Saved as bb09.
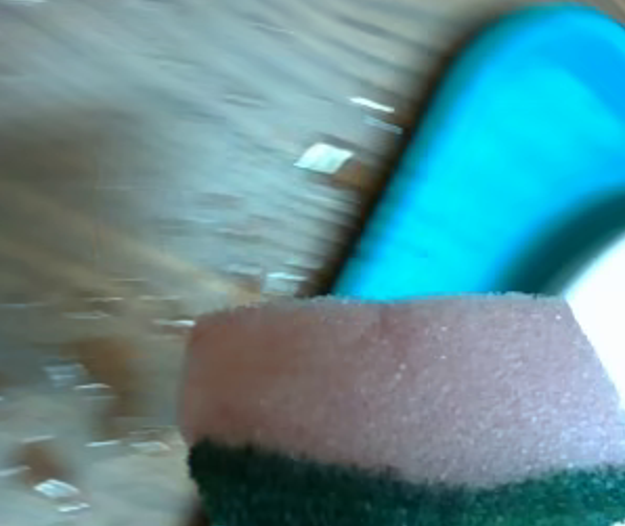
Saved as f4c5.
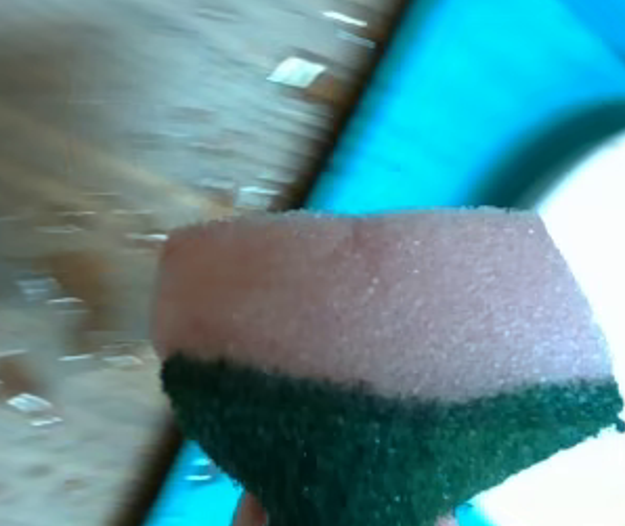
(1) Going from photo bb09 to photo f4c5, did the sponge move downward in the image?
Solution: no
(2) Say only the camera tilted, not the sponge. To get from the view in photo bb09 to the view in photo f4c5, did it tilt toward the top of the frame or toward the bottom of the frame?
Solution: toward the bottom of the frame
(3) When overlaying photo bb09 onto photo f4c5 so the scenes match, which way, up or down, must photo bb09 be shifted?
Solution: up
